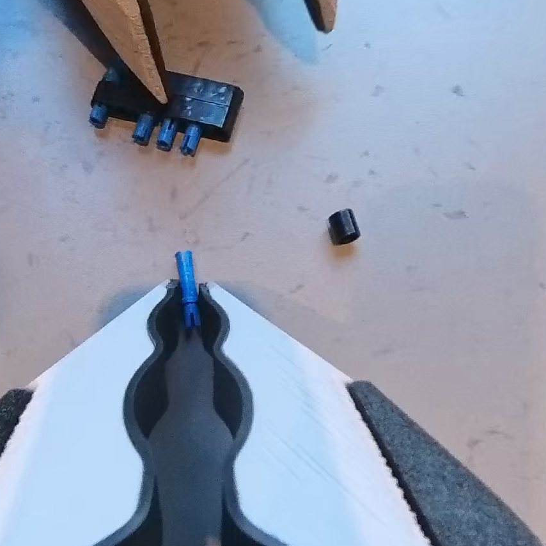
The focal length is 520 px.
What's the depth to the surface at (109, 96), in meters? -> about 0.169 m
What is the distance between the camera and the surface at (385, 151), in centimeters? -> about 17.5 cm
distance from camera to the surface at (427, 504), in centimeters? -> about 7.4 cm
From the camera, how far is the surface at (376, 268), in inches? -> about 6.3 in
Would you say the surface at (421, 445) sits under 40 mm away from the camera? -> nope
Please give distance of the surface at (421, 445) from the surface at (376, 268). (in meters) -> about 0.080 m
